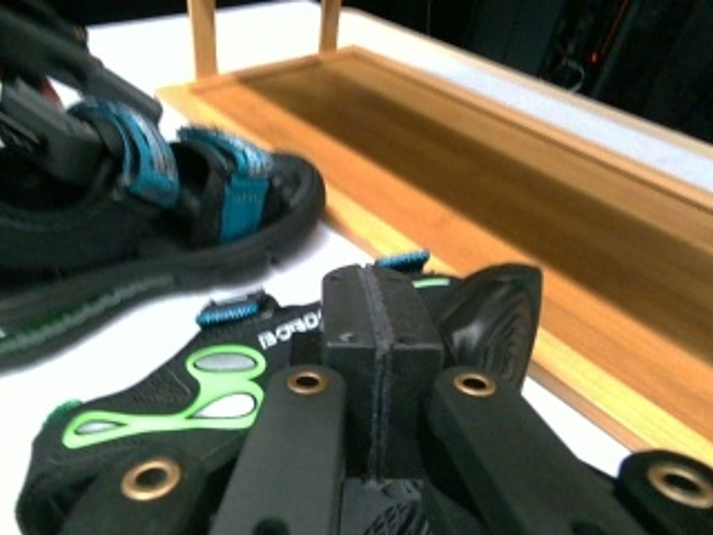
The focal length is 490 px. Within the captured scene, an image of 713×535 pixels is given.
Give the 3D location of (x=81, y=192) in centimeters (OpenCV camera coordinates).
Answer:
(-11.4, -3.1, 19.1)

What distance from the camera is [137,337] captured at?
0.682 feet

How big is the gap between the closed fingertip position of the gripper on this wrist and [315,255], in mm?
153

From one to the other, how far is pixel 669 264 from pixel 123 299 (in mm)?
288

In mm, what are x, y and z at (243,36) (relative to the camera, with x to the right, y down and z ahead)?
(-125, -257, 528)

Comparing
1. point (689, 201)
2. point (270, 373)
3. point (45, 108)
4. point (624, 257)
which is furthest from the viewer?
point (689, 201)

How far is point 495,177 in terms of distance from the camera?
1.108 ft

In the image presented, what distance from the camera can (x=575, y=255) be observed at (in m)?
0.282

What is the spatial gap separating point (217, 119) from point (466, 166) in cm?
18.3

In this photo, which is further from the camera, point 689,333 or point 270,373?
point 689,333

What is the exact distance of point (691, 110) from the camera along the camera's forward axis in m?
2.057

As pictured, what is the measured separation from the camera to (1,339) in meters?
0.176

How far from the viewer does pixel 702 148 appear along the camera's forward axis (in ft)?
1.418

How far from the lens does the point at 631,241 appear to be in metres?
0.297

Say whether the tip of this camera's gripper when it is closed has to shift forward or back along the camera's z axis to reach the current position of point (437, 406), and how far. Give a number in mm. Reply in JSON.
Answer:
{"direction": "back", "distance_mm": 42}

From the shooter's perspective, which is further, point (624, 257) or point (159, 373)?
point (624, 257)

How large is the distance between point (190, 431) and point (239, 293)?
0.517 ft

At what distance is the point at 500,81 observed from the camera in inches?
19.87

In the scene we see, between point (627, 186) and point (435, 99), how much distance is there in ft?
0.552

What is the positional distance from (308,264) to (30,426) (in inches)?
5.65

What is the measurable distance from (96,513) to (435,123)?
38.0cm

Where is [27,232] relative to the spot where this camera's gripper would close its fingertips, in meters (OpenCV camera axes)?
(-0.117, -0.019, 0.051)

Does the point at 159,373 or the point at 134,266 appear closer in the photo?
the point at 159,373

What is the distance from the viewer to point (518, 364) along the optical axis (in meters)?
0.146

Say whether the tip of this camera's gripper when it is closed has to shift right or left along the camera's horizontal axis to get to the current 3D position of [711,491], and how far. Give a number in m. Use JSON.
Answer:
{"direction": "right", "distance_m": 0.040}

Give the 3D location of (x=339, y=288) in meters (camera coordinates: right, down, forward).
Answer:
(-0.004, 0.004, 0.102)

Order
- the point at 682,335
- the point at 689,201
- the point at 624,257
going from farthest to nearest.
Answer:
the point at 689,201 > the point at 624,257 > the point at 682,335
